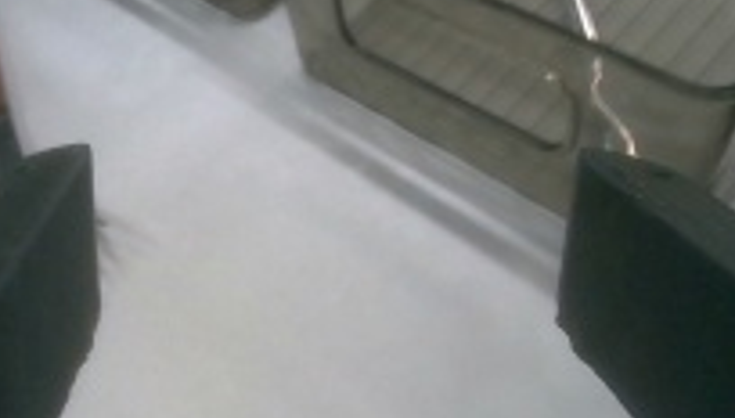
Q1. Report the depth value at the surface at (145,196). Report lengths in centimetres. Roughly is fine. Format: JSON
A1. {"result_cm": 27}

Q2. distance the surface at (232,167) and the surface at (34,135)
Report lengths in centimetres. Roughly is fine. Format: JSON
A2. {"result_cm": 9}

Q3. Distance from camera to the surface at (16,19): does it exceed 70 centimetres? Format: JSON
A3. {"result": false}

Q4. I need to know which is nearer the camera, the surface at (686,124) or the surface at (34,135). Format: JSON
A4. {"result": "surface at (686,124)"}

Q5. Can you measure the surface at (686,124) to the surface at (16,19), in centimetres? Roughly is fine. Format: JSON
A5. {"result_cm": 29}

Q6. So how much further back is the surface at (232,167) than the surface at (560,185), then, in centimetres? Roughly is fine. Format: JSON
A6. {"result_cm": 4}

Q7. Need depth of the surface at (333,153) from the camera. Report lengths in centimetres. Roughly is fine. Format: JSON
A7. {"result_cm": 28}

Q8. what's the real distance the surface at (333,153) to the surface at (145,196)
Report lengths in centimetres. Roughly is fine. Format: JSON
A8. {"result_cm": 7}

